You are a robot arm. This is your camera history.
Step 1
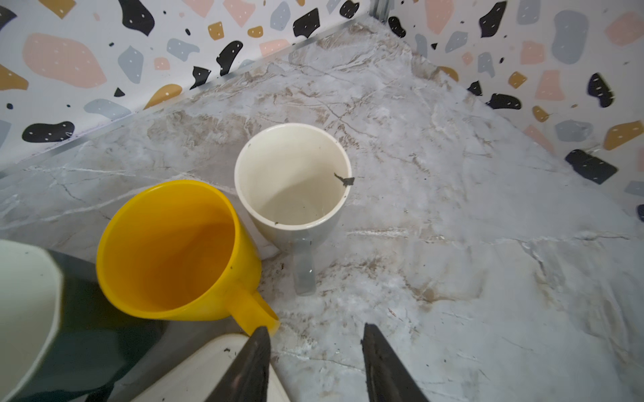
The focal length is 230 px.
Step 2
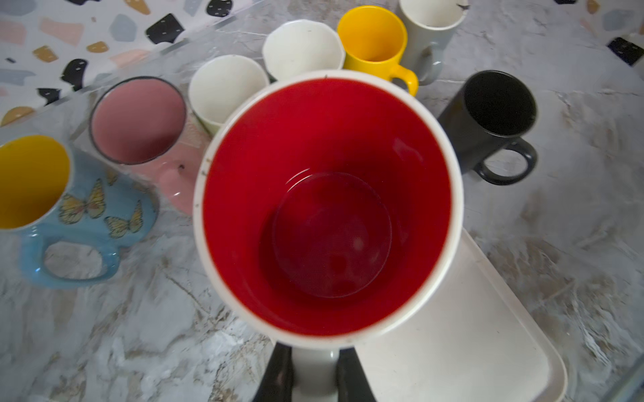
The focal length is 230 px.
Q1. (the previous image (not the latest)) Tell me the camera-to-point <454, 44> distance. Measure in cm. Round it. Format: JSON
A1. {"value_cm": 40}

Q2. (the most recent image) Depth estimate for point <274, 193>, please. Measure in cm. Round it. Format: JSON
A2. {"value_cm": 12}

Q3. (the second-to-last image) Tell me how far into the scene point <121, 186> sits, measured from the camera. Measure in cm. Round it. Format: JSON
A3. {"value_cm": 26}

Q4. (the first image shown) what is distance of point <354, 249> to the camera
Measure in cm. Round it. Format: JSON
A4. {"value_cm": 24}

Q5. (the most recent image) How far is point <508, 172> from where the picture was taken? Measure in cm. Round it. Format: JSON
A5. {"value_cm": 33}

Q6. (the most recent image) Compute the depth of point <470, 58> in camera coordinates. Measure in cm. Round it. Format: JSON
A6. {"value_cm": 38}

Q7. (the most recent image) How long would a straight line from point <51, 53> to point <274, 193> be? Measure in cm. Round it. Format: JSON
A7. {"value_cm": 46}

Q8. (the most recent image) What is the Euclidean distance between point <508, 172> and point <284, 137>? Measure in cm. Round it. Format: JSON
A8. {"value_cm": 37}

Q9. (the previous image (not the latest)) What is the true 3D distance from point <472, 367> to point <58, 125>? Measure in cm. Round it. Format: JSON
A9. {"value_cm": 53}

